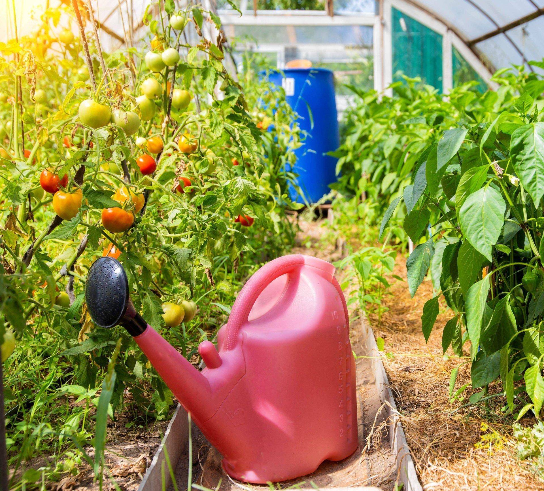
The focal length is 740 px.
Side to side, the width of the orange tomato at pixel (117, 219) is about 0.06 metres.
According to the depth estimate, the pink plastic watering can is 1.42 metres from the camera.
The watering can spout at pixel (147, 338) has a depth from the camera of 1.29 metres.
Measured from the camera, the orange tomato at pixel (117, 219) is 1.35 metres away.
